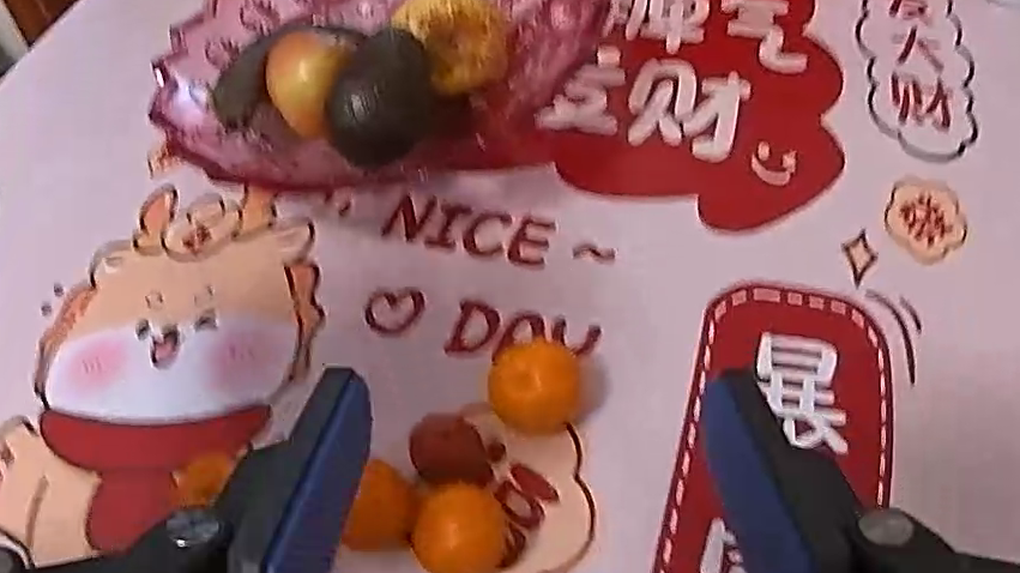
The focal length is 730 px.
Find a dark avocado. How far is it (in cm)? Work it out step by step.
Pixel: (375, 110)
Opposite edges: (335, 148), (428, 55)
Size in the image = sqrt((428 - 335)**2 + (148 - 55)**2) = 132 px
Actual size ~ 7.0 cm
Distance from the camera = focal length * actual size / size in the image = 730 * 7.0 / 132 = 38.7 cm
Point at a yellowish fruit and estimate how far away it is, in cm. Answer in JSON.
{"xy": [457, 32], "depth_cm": 41.5}
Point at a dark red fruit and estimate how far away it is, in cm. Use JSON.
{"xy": [439, 446], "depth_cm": 28.2}
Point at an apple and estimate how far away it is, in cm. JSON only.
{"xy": [301, 80], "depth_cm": 39.1}
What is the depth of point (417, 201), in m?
0.404
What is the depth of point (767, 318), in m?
0.336
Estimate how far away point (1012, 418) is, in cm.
28.2
